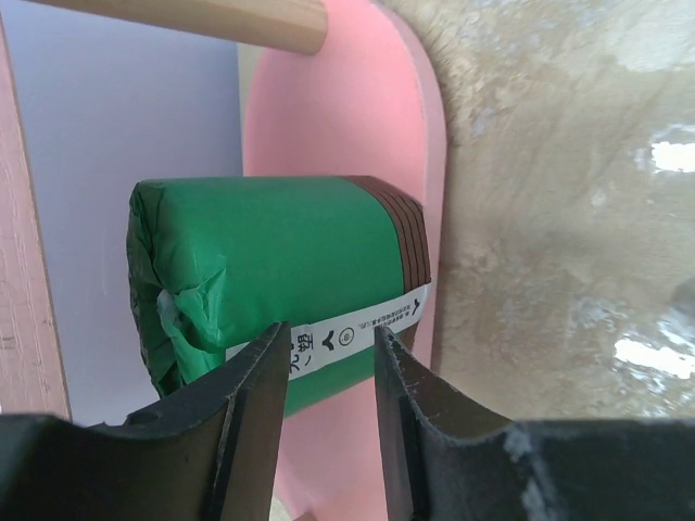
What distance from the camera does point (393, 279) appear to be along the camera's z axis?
0.610 ft

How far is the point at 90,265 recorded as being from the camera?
34.4 centimetres

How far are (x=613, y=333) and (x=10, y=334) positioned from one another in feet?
0.681

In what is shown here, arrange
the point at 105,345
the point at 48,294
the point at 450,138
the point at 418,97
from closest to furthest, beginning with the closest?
the point at 48,294 < the point at 418,97 < the point at 450,138 < the point at 105,345

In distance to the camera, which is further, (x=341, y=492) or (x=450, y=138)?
(x=341, y=492)

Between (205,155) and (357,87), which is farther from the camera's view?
(205,155)

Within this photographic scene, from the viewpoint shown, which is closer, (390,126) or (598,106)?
(598,106)

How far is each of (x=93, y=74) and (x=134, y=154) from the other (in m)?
0.064

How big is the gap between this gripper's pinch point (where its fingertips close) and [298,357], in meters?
0.017

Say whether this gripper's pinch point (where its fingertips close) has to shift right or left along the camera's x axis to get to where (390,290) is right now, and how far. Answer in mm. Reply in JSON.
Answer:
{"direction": "right", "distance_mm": 24}

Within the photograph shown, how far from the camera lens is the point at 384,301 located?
7.17 inches

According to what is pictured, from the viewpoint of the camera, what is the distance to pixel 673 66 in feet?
0.480

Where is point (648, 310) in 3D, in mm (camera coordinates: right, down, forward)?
(115, 18, 163)

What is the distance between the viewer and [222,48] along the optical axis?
378mm

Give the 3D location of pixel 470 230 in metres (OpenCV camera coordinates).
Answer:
(0.060, -0.017, 0.219)

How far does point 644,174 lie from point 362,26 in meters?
0.149

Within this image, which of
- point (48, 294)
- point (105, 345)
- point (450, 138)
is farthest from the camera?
point (105, 345)

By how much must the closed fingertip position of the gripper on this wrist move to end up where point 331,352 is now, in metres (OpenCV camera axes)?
(-0.001, 0.010, 0.017)

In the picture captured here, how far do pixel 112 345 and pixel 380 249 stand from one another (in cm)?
30.3

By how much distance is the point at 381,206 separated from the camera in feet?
0.634

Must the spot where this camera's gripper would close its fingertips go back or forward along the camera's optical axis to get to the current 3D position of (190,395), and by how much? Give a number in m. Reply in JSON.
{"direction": "back", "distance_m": 0.064}

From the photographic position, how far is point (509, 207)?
200 millimetres

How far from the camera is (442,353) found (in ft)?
0.804

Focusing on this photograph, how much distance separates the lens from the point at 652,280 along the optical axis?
16.1cm

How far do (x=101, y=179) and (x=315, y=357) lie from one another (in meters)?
0.280

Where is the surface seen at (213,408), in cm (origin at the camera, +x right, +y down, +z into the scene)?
(-2.6, 2.6, 7.7)

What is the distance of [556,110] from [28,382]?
209mm
